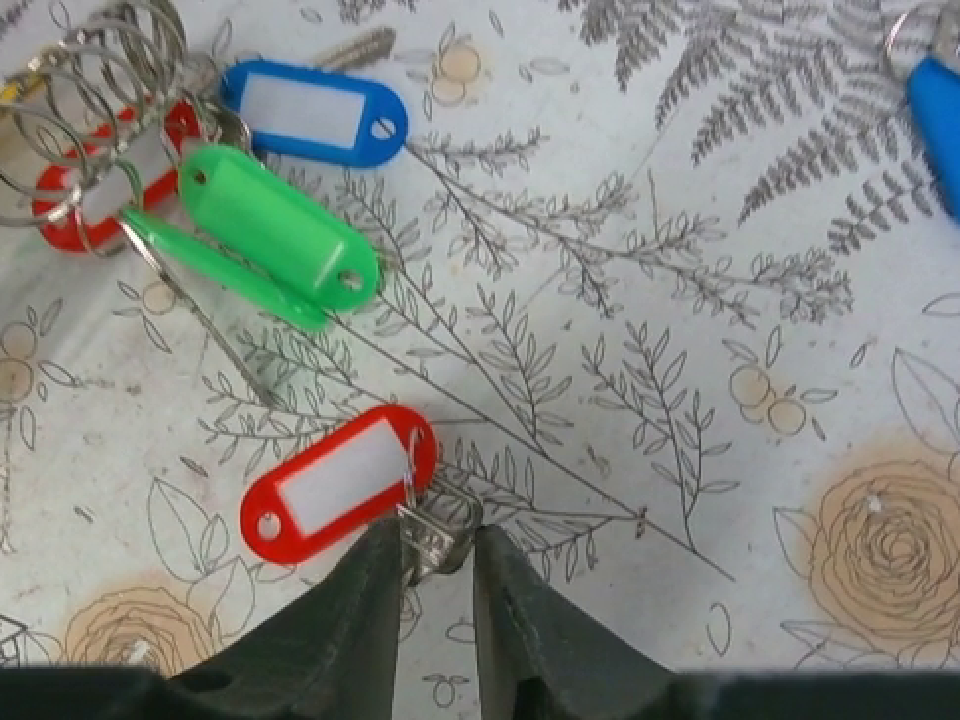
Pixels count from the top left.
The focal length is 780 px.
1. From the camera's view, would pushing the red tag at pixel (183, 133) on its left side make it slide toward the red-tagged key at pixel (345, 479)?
yes
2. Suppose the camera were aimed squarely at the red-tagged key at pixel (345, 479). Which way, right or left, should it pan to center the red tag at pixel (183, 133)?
left
